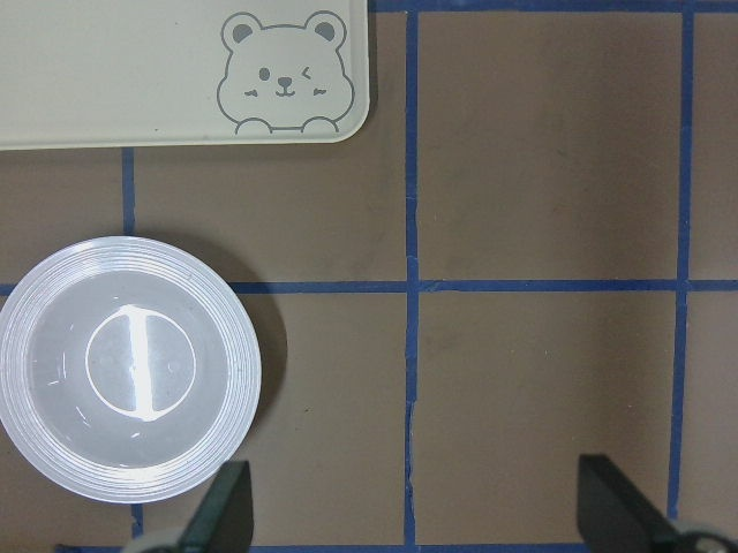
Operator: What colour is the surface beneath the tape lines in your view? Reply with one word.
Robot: Brown
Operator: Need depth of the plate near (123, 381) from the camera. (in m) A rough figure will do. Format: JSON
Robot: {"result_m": 0.47}
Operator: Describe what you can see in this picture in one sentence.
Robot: A clear round dish with a ridged rim and a pale tray or board with a winking bear drawing sit on a brown surface marked with a grid of blue tape, with two dark gripper fingers at the bottom edge.
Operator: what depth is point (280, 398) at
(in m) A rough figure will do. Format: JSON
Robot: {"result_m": 0.48}
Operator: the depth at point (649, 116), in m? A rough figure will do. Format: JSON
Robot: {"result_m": 0.46}
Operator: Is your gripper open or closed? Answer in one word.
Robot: Open
